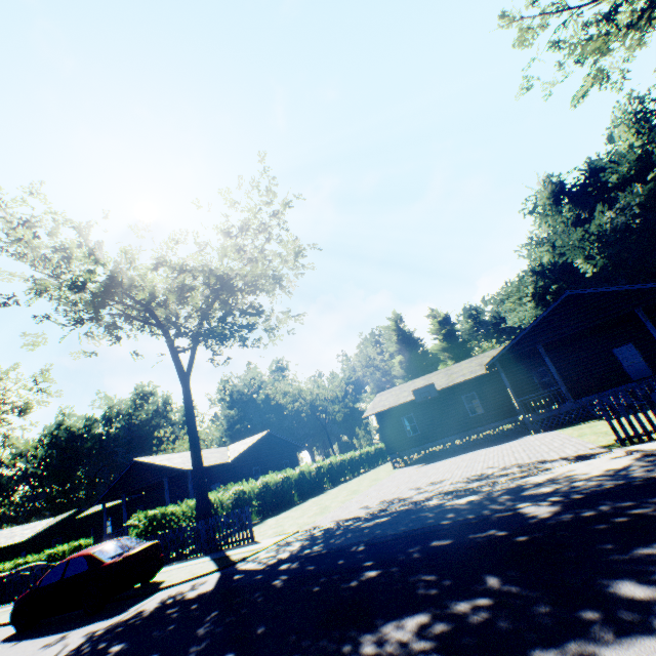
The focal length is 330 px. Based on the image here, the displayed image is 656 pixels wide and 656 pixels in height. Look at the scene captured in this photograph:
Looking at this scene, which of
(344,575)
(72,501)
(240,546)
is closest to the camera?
(344,575)

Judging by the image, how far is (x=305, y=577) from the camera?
249 inches

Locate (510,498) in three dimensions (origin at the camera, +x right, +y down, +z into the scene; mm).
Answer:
(3950, 3685, 7082)

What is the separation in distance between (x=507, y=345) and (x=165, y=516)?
20.5 m

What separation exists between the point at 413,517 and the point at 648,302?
734 inches

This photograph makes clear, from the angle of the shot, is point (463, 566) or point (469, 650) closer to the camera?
point (469, 650)

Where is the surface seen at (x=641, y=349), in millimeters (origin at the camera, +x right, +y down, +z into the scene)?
(20063, 1346, 21016)

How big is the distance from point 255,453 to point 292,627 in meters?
28.8

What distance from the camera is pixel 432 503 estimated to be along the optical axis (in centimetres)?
910

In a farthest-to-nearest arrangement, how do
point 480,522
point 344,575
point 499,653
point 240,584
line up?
point 240,584 → point 480,522 → point 344,575 → point 499,653

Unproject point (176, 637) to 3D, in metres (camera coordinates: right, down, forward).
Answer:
(-2.50, 5.11, 5.42)

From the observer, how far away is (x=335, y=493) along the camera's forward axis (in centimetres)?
2175

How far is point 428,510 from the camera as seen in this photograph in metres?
8.18

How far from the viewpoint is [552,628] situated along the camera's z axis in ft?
9.30

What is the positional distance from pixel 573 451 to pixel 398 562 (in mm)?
7975

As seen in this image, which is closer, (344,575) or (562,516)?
(562,516)

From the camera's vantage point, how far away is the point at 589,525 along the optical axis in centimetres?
458

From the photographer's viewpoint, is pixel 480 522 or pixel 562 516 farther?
pixel 480 522

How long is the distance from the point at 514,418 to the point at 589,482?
1896 cm

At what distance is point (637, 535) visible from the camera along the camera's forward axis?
3916 mm

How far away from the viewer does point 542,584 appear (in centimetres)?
353

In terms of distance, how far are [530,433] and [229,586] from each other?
17.7m

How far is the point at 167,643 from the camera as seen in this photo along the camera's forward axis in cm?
529
